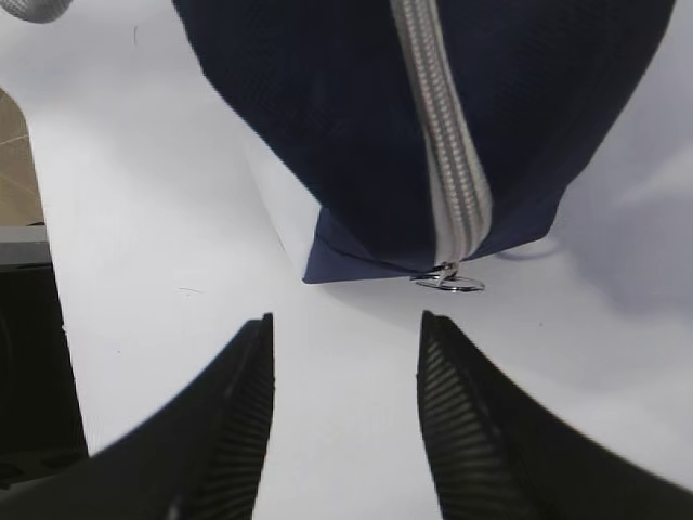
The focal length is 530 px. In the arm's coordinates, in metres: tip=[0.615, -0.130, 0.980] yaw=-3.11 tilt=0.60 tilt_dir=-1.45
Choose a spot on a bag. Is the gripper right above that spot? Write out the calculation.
Bag: pixel (432, 107)
Where the gripper would land: (356, 339)
Error right in the picture: about 0.022 m
Error up in the picture: about 0.054 m
Picture right, in the arm's axes = (cos(yaw), sin(yaw)) = (cos(-3.11), sin(-3.11)) = (-1.000, -0.032)
Picture up, in the arm's axes = (-sin(yaw), cos(yaw)) = (0.032, -1.000)
Move = error right * picture right + error up * picture up = 0.022 * (-1.000, -0.032) + 0.054 * (0.032, -1.000) = (-0.020, -0.055) m
New position = tip + move = (0.615, -0.130) + (-0.020, -0.055) = (0.595, -0.185) m
Length of the move = sqrt((-0.020)^2 + (-0.055)^2) = 0.059 m
Lined up (within 0.02 m)? 0.059 >= 0.02, so no
